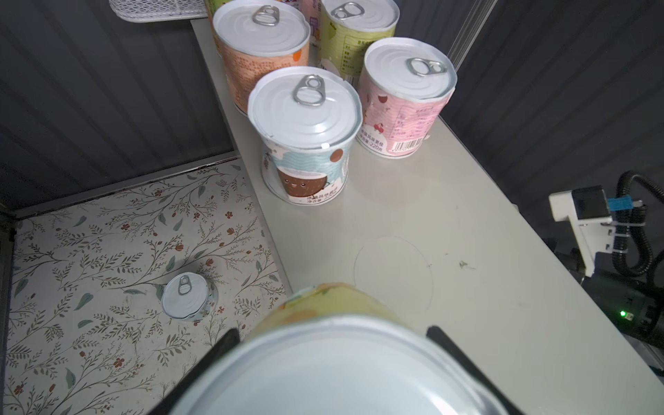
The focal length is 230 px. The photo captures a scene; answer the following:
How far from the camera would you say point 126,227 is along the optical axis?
50.8cm

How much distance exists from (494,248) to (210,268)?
1.643 feet

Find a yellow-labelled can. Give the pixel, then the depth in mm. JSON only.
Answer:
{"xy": [334, 362], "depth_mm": 59}

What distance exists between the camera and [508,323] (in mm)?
168

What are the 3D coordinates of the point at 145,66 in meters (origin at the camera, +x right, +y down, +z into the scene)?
(-0.335, -0.235, 0.415)

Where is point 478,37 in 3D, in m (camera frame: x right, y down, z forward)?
(0.419, -0.457, 0.666)

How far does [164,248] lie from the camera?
0.498m

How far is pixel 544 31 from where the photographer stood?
0.534 metres

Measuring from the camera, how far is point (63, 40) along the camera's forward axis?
1.139ft

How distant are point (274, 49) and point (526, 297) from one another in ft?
0.861

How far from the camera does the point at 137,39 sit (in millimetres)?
383

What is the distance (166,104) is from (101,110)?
0.105m

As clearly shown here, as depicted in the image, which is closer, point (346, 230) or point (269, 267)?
point (346, 230)

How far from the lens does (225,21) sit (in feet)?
0.599

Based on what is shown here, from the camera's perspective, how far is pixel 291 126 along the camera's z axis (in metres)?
0.146

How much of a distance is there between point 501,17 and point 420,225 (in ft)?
2.367

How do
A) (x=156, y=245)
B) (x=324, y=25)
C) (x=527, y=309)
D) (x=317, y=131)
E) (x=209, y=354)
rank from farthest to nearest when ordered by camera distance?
1. (x=156, y=245)
2. (x=324, y=25)
3. (x=527, y=309)
4. (x=317, y=131)
5. (x=209, y=354)

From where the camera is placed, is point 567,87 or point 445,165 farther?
point 567,87
